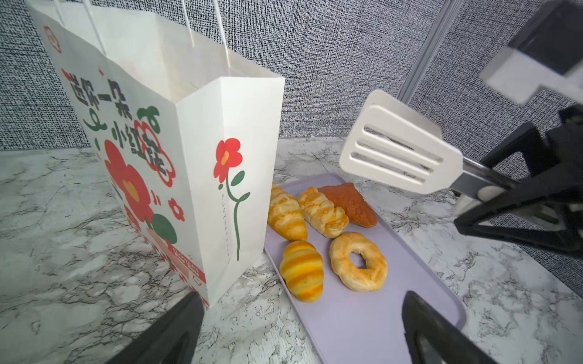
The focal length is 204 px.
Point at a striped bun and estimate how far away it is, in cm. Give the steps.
Pixel: (301, 271)
Endpoints: (279, 269), (323, 272)
Apparent size = √((323 - 279)² + (272 - 269)²) = 44 px
True size ≈ 6.7 cm
Distance from the camera = focal length · true size / apparent size = 204 · 6.7 / 44 = 31.1 cm
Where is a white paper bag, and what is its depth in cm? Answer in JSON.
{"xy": [189, 142], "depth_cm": 12.7}
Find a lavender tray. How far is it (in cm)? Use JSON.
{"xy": [363, 322], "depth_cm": 30.8}
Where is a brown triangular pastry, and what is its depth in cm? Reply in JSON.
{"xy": [350, 202], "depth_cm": 43.2}
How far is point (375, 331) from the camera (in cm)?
30.2
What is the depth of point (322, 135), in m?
0.712
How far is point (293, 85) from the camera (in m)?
0.597
